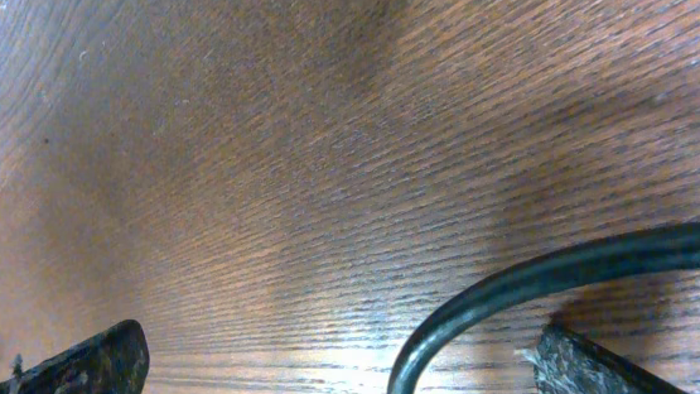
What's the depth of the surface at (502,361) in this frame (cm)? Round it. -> About 10 cm
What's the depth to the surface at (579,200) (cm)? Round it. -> About 8 cm
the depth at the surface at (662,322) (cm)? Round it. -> About 8 cm
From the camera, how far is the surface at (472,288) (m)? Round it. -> About 0.09 m
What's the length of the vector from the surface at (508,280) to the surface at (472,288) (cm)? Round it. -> About 1 cm
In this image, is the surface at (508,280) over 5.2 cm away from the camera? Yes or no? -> Yes
